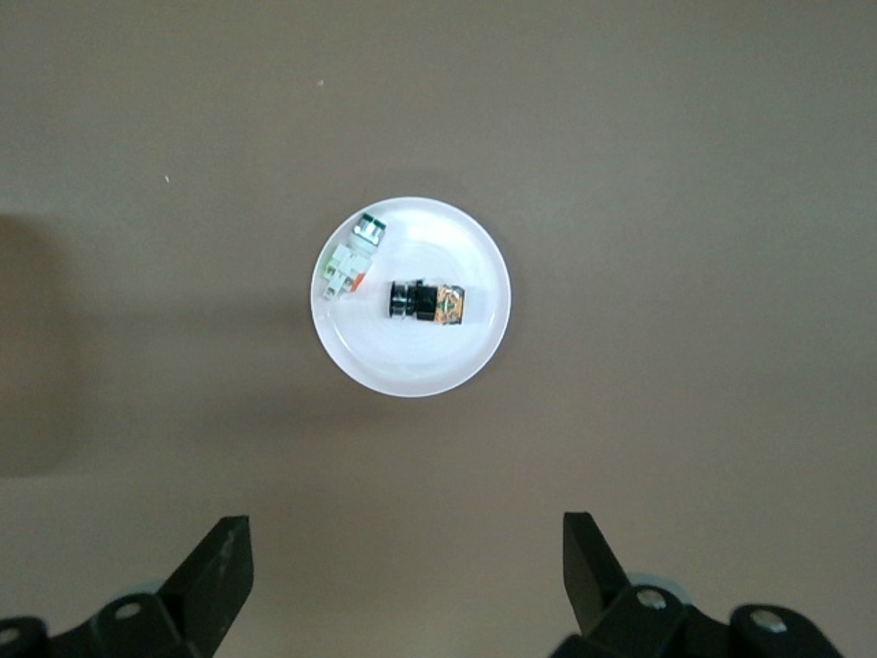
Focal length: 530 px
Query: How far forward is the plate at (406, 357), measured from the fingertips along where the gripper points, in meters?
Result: 0.348 meters
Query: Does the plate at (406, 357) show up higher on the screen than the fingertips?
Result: yes
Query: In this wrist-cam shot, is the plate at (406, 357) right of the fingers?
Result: no
